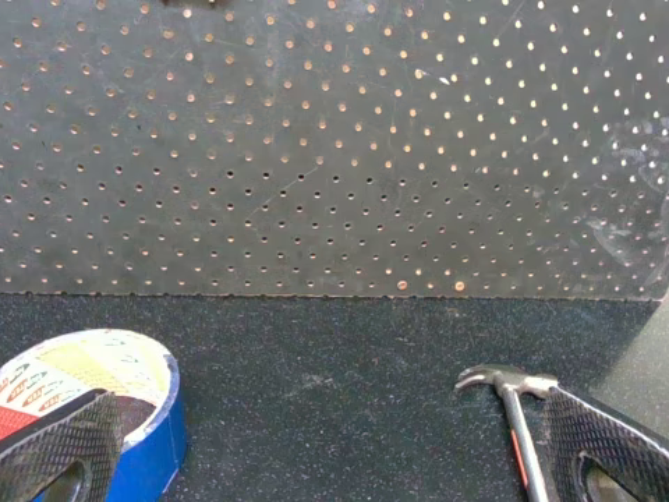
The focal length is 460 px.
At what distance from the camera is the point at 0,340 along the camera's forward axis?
305mm

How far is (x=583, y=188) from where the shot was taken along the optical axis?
1.179ft

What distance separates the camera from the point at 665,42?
0.314 m

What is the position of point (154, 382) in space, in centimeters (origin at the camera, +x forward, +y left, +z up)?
(25.9, 10.3, -7.5)

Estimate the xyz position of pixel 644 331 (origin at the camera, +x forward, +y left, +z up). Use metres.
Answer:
(0.380, -0.260, -0.067)

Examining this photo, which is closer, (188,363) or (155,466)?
(155,466)

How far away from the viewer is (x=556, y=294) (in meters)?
0.405

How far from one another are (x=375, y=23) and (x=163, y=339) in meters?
0.257

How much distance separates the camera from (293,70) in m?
0.302

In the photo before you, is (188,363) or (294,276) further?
(294,276)

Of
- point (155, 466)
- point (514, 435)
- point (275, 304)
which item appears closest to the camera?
point (155, 466)

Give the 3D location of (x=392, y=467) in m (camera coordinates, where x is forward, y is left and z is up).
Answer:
(0.249, -0.032, -0.119)

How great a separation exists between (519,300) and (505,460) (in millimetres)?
173

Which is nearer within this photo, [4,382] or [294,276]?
[4,382]

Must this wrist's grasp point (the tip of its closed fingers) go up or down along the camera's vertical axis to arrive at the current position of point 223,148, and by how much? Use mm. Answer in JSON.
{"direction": "up", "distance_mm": 103}

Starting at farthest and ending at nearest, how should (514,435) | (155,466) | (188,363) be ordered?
1. (188,363)
2. (514,435)
3. (155,466)

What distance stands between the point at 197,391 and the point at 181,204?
13.4 centimetres

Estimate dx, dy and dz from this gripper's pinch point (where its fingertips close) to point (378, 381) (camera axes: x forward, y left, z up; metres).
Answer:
(0.204, -0.029, -0.055)

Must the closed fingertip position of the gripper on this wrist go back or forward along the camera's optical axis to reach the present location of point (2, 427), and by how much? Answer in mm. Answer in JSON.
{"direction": "forward", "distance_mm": 106}

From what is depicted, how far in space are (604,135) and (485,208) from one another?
0.328 feet

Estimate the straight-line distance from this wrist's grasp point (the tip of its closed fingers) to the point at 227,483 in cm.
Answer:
16.9

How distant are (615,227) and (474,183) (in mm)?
134

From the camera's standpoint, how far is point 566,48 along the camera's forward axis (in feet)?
1.020

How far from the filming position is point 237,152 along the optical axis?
1.054 feet

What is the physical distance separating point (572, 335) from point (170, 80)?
1.165 ft

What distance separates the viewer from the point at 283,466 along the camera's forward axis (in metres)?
0.244

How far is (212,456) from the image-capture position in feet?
0.805
